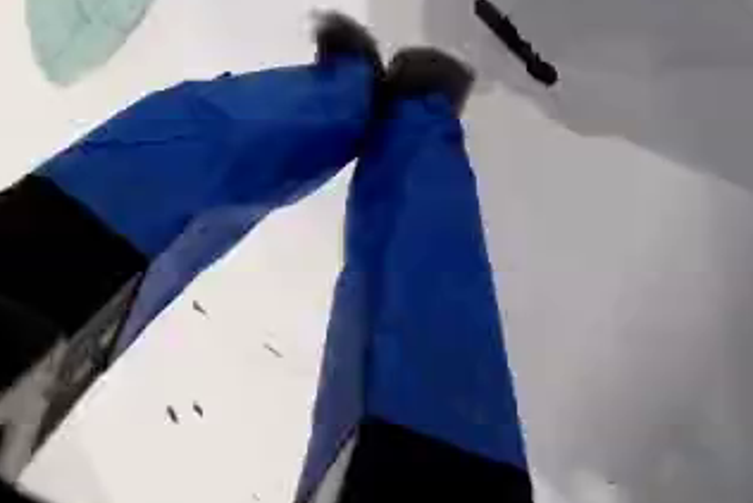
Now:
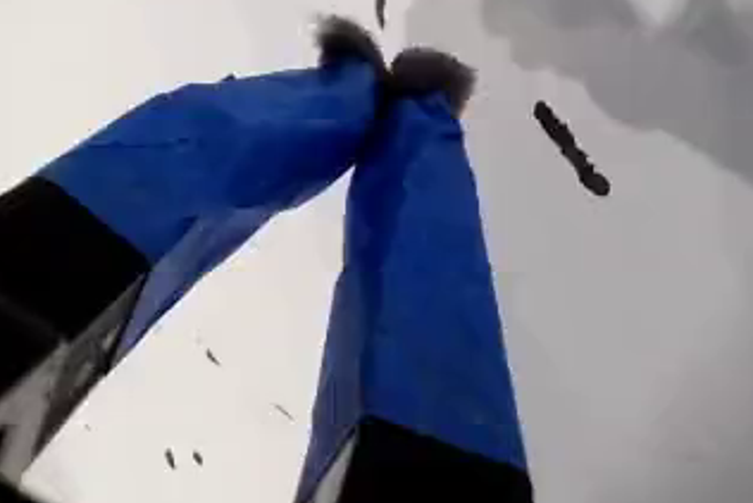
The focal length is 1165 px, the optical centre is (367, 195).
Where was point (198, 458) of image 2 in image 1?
[199, 410]
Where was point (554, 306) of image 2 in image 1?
[516, 211]
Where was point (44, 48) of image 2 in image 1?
[3, 25]
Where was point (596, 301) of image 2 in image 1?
[557, 200]
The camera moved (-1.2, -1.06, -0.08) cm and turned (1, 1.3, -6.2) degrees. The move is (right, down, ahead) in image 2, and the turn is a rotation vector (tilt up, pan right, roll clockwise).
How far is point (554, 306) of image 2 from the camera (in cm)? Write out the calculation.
Same point in image 1: (516, 211)
Lens distortion: small
Without the rotation = (516, 211) rotated by (-1, -1.3, 6.2) degrees = (486, 246)
Shift in x = 486 - 554 = -68 px
Pixels from centre = 486 - 367 = 119 px
Depth = (focal length · move right - pixels from centre · move ahead) / shift = (1165 · (-1.2) - 119 · (-0.08)) / (-68) = (-1398 - (-9.52)) / (-68) = -1388.48 / (-68) = 20.4 cm
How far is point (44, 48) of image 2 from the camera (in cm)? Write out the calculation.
Same point in image 1: (3, 25)
Lens distortion: small
Without the rotation = (3, 25) rotated by (-1, -1.3, 6.2) degrees = (-6, 5)
Shift in x = -6 - 44 = -50 px
Pixels from centre = -6 - 367 = -373 px
Depth = (focal length · move right - pixels from centre · move ahead) / shift = (1165 · (-1.2) - (-373) · (-0.08)) / (-50) = (-1398 - 29.84) / (-50) = -1427.84 / (-50) = 28.6 cm
